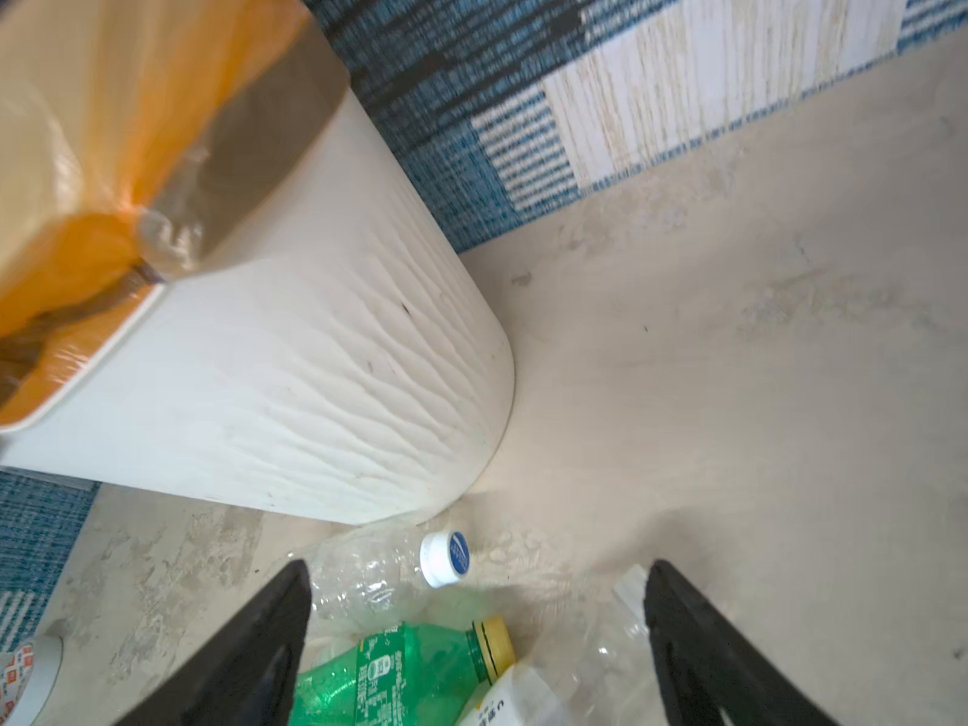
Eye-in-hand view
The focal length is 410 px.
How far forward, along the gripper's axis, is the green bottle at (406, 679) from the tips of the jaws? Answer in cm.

6.7 cm

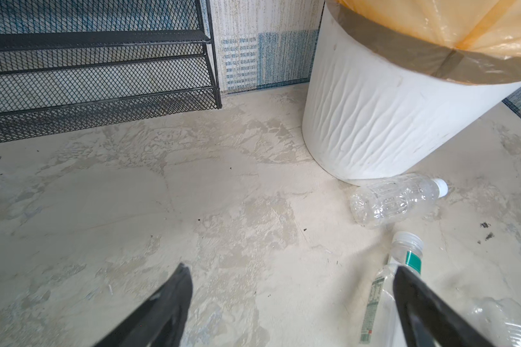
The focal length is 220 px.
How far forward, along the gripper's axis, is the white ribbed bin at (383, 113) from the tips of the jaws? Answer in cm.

17.1 cm

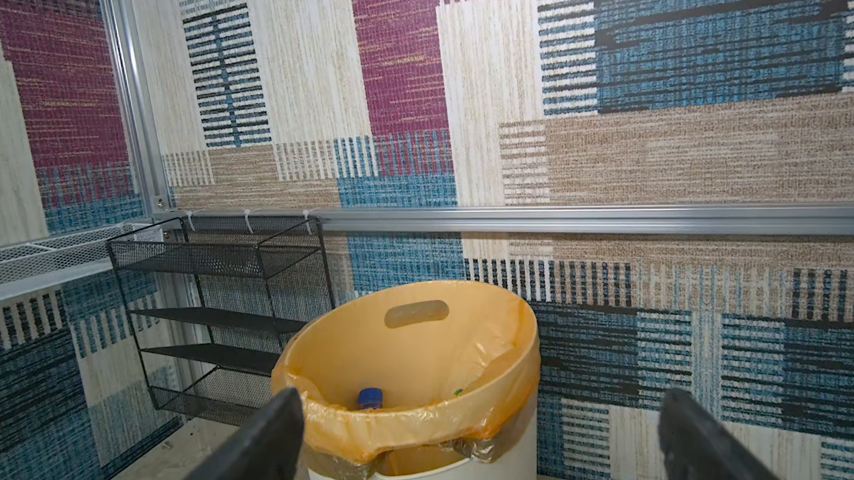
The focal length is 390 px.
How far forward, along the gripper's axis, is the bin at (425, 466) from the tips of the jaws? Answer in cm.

13.6 cm

